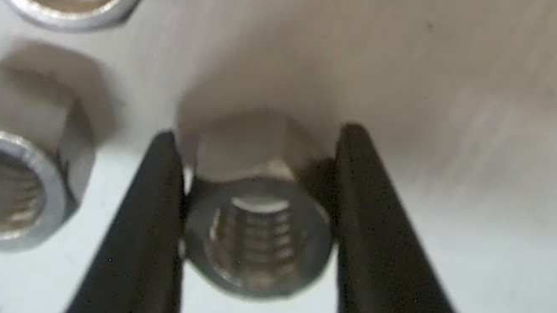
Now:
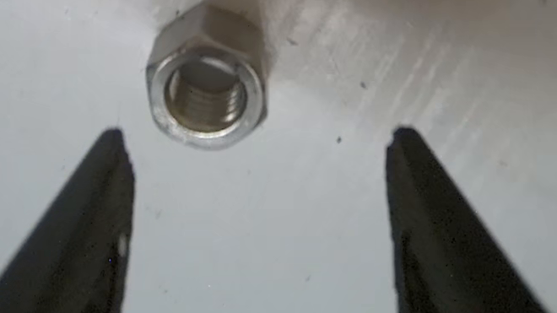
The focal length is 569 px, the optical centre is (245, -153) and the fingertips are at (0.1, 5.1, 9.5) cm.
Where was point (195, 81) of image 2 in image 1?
out of view
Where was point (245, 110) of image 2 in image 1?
[45, 202]
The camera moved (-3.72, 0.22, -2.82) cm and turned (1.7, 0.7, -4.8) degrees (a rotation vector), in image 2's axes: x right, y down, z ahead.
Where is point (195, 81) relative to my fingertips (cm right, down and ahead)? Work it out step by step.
In image 1: out of view, so can't triangulate
Depth by eye: about 12.1 cm
Right of the camera: about -1.1 cm
Down from the camera: about 4.6 cm
Offset = (right, down, depth) - fingertips = (-1.1, 4.6, 12.1) - (0.1, 5.1, 9.5) = (-1.2, -0.5, 2.6) cm
If I closed now, would that point be between the fingertips? no
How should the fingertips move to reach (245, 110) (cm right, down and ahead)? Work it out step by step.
In image 1: (45, 202)
Lens distortion: small
Without the rotation = (45, 202) rotated by (-1.7, -0.7, 4.8) degrees = (3, 209)
Disparity in x = 3 - 245 = -242 px
Pixels from centre = 3 - 245 = -242 px
Depth = (focal length * move right - pixels from centre * move ahead) / disparity = (569 * (-3.72) - (-242) * (-2.82)) / (-242) = (-2116.68 - 682.44) / (-242) = -2799.12 / (-242) = 11.6 cm
Right of the camera: about 0.0 cm
Down from the camera: about 5.0 cm
Offset = (right, down, depth) - fingertips = (0.0, 5.0, 11.6) - (0.1, 5.1, 9.5) = (-0.1, -0.1, 2.1) cm
If I closed now, would that point be between the fingertips? no
